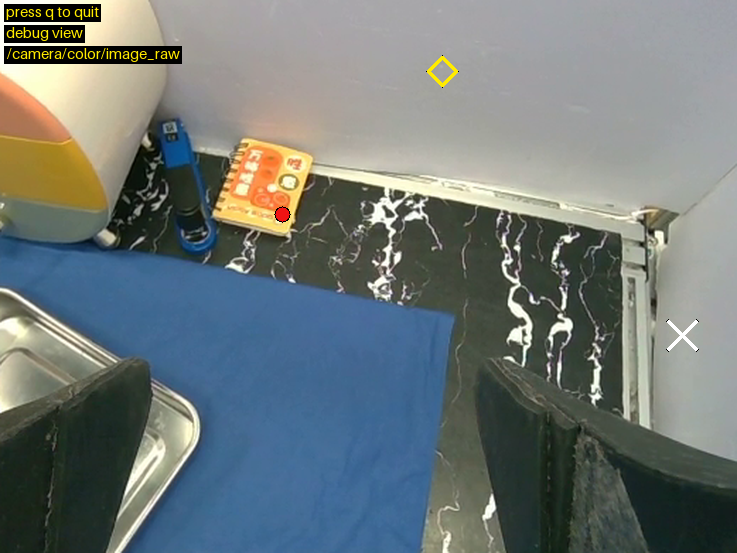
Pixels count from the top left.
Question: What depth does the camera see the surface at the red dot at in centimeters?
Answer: 56.6cm.

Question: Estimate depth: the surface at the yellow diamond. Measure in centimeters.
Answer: 49.9cm.

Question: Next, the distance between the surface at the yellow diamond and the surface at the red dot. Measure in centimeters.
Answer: 20.3cm.

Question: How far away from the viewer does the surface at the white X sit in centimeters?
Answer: 54.6cm.

